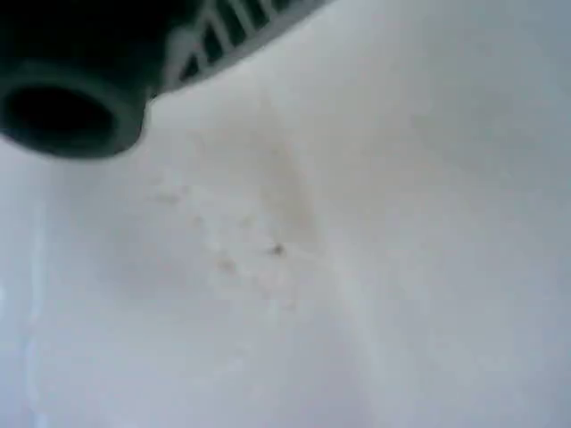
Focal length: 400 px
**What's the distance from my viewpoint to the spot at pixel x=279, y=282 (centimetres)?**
about 19 centimetres

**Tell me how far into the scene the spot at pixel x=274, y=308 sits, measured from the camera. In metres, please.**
about 0.19 metres

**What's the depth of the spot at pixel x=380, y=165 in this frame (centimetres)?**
about 16 centimetres

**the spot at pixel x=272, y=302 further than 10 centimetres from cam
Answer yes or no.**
yes

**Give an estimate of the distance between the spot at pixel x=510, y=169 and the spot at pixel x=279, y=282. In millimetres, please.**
about 105 millimetres

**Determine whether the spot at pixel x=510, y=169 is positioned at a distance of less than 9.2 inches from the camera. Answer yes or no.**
yes

